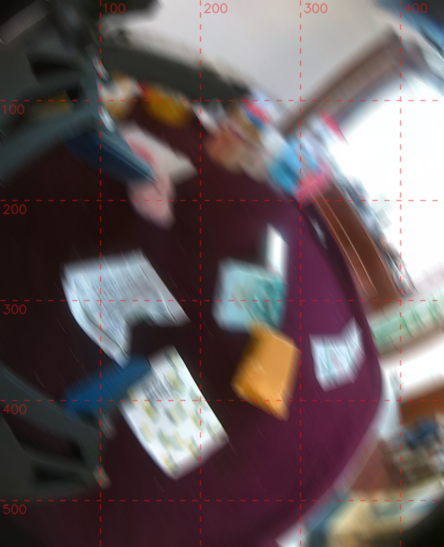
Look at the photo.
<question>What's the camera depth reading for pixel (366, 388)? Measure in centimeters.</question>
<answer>Seen from the camera, pixel (366, 388) lies at a depth of 30.6 cm.</answer>
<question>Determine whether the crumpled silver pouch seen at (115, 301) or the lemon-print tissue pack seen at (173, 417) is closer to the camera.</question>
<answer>From the camera's viewpoint, the closer of the crumpled silver pouch seen at (115, 301) and the lemon-print tissue pack seen at (173, 417) is the lemon-print tissue pack.</answer>
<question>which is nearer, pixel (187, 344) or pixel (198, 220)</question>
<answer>Of pixel (187, 344) and pixel (198, 220), the lower depth value goes to pixel (187, 344).</answer>
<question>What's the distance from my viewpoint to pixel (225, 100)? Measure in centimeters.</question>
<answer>Pixel (225, 100) appears at a camera distance of 105.3 cm.</answer>
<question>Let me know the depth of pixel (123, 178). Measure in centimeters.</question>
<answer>The distance between the lens and pixel (123, 178) is 9.6 cm.</answer>
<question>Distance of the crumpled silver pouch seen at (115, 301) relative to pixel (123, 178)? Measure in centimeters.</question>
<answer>A straight line from pixel (123, 178) to the crumpled silver pouch seen at (115, 301) would be 7.9 cm long.</answer>
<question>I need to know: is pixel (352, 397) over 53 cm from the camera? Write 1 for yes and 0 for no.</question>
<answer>0</answer>
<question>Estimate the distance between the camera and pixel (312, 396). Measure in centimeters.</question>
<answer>The picture puts pixel (312, 396) at a depth of 21.5 cm.</answer>
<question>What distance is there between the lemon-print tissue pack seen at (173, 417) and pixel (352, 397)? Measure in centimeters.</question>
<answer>Pixel (352, 397) lies at a distance from the lemon-print tissue pack seen at (173, 417) of about 33.8 cm.</answer>
